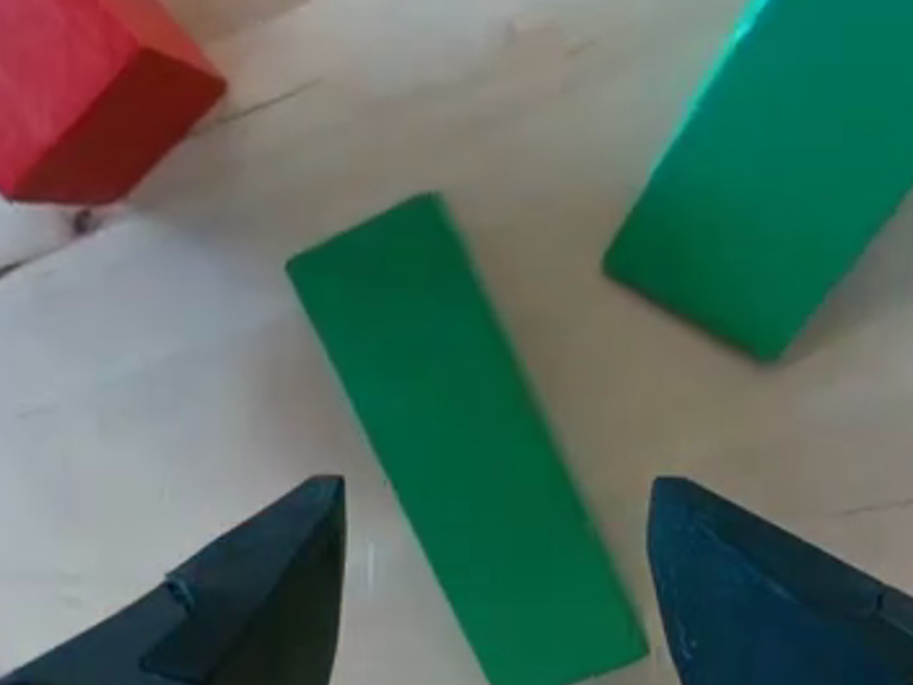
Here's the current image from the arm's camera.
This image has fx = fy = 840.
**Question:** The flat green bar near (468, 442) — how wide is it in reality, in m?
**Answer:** 0.025

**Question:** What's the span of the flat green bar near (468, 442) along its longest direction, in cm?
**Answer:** 7.7

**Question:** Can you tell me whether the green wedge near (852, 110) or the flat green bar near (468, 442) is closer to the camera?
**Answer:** green wedge

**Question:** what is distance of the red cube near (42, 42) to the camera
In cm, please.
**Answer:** 10.5

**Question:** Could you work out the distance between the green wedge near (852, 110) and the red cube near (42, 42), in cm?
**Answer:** 10.1

